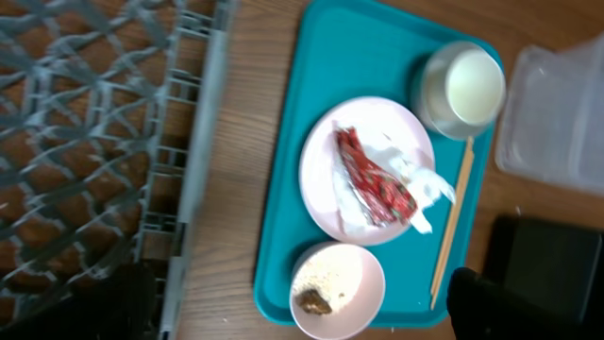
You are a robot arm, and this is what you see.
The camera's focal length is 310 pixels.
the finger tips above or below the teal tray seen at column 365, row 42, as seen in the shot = below
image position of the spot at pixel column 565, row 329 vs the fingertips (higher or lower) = lower
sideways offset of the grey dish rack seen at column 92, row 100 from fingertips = 20 cm to the left
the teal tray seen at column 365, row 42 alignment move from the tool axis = 8 cm to the right and 5 cm up
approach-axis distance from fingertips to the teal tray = 34 cm
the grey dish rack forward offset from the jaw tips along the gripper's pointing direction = 23 cm
